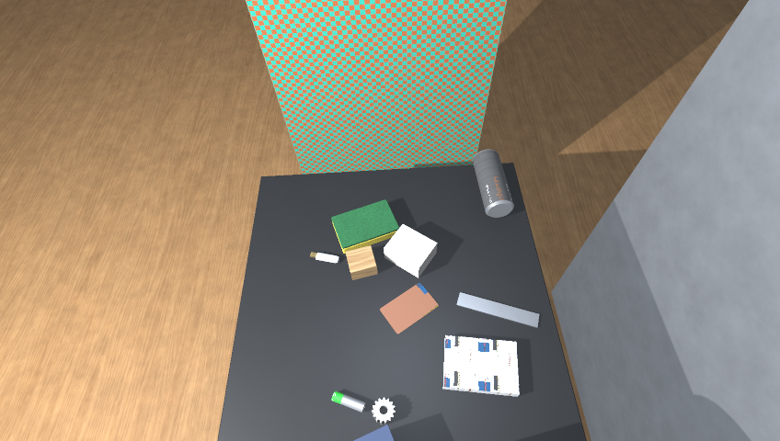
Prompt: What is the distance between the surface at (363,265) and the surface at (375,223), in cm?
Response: 9.2

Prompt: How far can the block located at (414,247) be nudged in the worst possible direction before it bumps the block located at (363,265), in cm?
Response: 2.0

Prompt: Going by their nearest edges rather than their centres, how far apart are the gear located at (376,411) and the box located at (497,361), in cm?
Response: 7.8

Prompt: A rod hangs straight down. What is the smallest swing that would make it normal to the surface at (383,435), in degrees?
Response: 0

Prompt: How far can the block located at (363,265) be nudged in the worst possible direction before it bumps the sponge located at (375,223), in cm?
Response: 1.2

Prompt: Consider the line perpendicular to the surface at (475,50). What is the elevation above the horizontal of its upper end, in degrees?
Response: 0

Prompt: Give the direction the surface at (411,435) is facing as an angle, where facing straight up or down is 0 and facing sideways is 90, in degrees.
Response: 0

